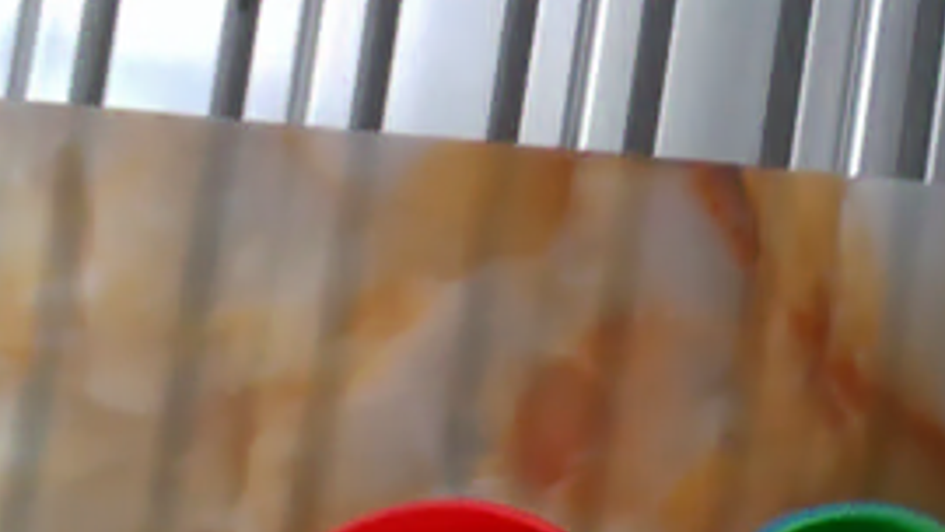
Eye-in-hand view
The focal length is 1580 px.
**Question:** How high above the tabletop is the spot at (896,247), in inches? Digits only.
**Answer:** 0.0

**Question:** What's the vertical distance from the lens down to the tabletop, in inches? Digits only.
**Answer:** 17.9

